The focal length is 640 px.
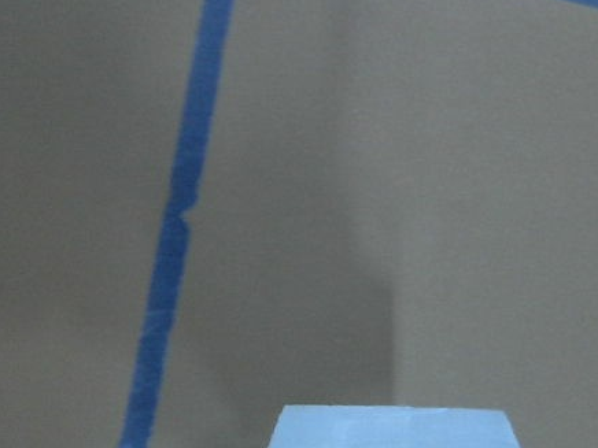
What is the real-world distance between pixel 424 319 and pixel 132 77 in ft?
0.436

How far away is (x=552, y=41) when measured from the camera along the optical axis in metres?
0.230

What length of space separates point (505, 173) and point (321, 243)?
73 millimetres

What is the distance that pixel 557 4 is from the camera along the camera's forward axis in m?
0.229

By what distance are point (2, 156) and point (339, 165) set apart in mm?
112

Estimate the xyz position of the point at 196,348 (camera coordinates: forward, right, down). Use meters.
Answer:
(0.226, -0.036, 0.044)

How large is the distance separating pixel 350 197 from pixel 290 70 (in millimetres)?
49

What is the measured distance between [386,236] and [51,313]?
118mm

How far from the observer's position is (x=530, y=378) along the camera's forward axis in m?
0.234

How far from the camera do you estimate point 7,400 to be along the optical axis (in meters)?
0.222

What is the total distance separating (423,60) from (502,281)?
0.282 feet

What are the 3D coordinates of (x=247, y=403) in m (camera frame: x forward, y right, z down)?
(0.227, -0.018, 0.064)

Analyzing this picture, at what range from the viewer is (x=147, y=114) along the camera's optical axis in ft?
0.726

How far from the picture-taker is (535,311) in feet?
0.764

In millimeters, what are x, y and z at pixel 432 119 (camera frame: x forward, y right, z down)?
(228, 48, -38)

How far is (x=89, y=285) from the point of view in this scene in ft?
0.730

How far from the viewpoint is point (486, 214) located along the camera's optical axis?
23.0 centimetres

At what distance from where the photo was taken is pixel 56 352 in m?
0.222
